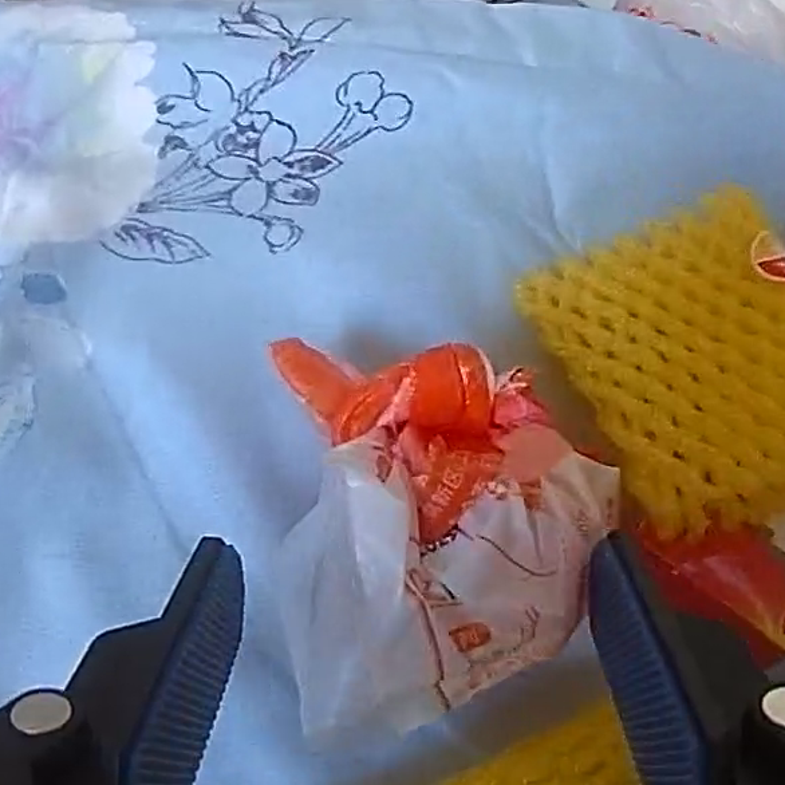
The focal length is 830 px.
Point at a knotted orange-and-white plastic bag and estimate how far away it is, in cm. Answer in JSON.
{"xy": [444, 548], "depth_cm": 11.5}
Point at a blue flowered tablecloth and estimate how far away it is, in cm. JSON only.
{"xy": [55, 375], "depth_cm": 15.7}
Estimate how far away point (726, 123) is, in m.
0.226
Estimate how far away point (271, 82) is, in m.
0.201
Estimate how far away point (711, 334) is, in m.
0.155
